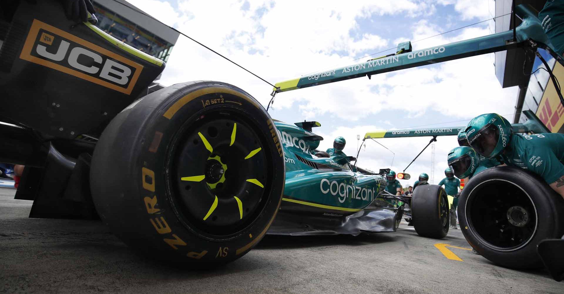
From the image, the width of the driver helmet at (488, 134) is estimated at 0.3 m.
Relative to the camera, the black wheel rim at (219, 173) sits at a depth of 1.3 m.
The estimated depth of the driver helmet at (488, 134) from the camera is 2.2 m.
